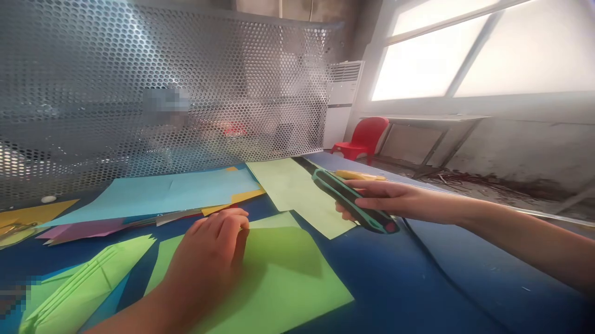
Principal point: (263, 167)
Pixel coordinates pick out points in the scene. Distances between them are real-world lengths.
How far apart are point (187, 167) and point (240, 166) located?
0.17 m

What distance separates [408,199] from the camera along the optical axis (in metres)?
0.17

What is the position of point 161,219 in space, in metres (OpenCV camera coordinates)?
(-0.190, 0.129, 0.271)

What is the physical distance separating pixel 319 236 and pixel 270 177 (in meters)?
0.21

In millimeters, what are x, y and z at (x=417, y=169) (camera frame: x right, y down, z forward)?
(1853, 45, 1760)

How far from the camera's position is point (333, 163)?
50.3 centimetres

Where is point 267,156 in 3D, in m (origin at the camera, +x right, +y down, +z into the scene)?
(0.012, -0.052, 0.556)

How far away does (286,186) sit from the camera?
359 millimetres

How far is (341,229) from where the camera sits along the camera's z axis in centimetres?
22.7

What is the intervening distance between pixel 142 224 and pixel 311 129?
617 millimetres

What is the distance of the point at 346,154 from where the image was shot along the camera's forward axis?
196.3 centimetres

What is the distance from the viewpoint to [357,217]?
0.20 metres

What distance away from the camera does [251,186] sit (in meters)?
0.36

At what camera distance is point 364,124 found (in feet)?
6.05

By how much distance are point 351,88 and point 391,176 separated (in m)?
2.52

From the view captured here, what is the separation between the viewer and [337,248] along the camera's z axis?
20.5 cm

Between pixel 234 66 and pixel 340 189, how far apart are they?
0.97 m

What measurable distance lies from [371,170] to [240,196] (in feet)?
1.27
